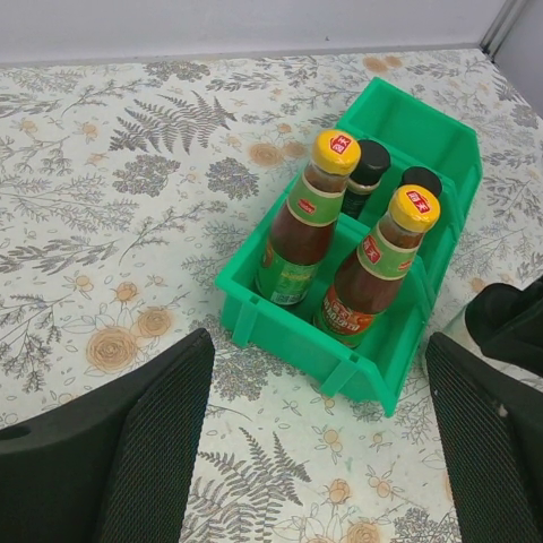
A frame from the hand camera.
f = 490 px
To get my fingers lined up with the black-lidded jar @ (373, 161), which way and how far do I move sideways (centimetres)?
Roughly 4.5 centimetres right for the black-lidded jar @ (373, 161).
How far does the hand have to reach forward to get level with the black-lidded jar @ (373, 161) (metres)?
0.301 metres more.
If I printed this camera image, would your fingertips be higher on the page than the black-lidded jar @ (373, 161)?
No.
